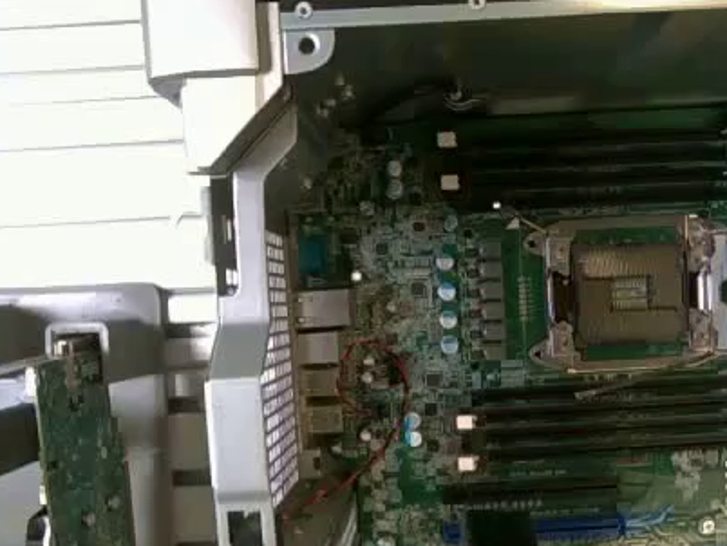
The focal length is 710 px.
What is the range offset of the point at (145, 416) behind the point at (243, 122)? Answer in m. Tell me briefly. 0.166 m behind.
Distance between the point at (492, 358) and the point at (302, 158) please
Answer in m. Tell me briefly. My estimate is 0.146 m.
When you look at this photo, can you tell me which of the two, the point at (302, 158) or the point at (339, 299), is positioned farther away from the camera that took it? Tell me briefly. It's the point at (339, 299).
how far the point at (339, 299) from the point at (145, 416)
Answer in m. Tell me briefly. My estimate is 0.132 m.
How far from the camera would you say the point at (717, 219) is? Answer in m. Tell me briefly. Depth: 0.345 m.
